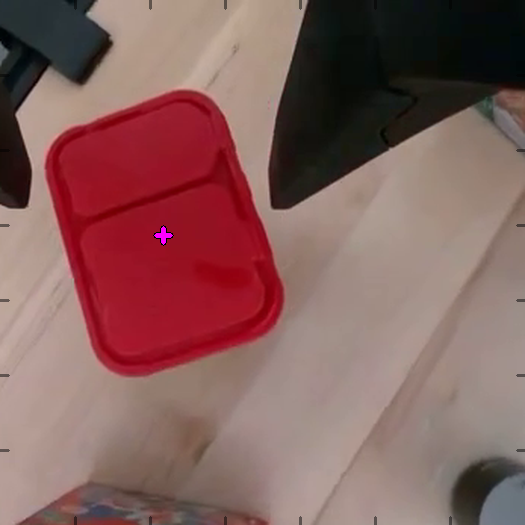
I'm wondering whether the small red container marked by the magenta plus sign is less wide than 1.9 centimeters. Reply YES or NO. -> NO
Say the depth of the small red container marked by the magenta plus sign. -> 11.9 centimeters
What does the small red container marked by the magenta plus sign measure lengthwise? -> 6.7 centimeters
